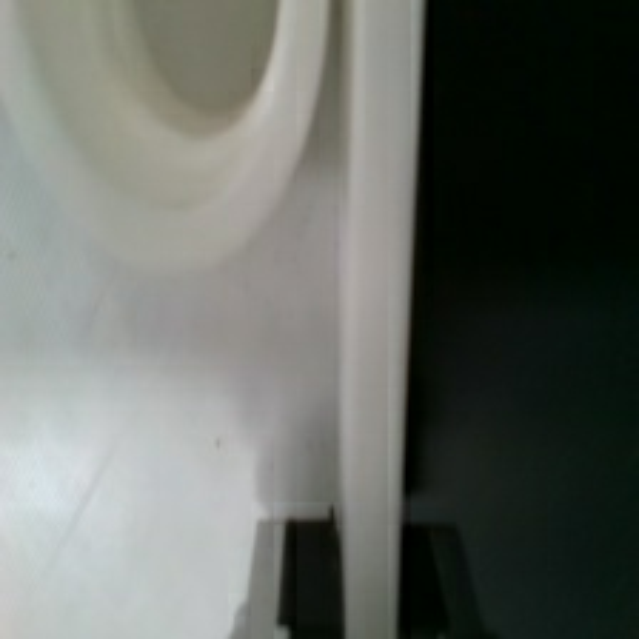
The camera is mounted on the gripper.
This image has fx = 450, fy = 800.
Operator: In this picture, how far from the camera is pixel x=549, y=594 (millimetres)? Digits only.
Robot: 112
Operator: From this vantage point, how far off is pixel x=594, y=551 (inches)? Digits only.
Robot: 4.3
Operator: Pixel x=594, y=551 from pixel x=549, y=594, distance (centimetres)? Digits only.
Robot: 1.2
